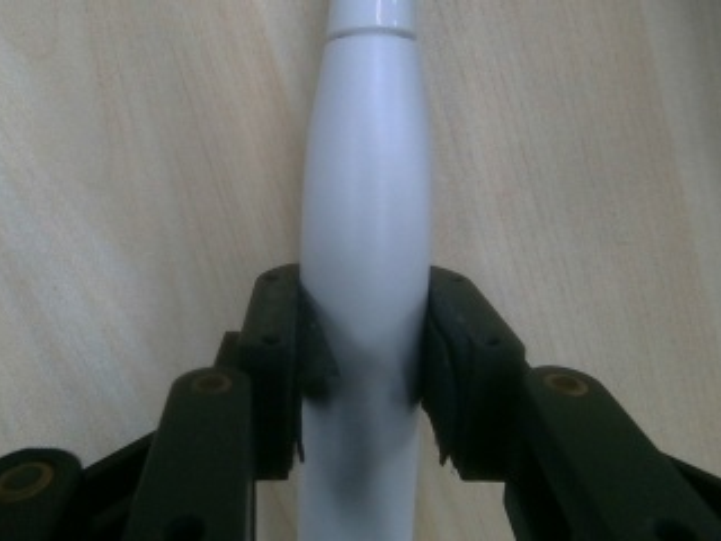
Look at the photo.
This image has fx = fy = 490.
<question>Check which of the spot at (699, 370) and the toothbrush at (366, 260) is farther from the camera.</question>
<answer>The spot at (699, 370).</answer>
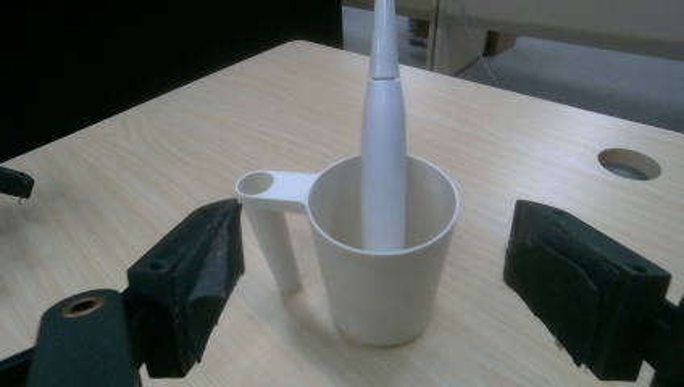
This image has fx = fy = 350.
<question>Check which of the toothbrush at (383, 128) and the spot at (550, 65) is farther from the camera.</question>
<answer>The spot at (550, 65).</answer>
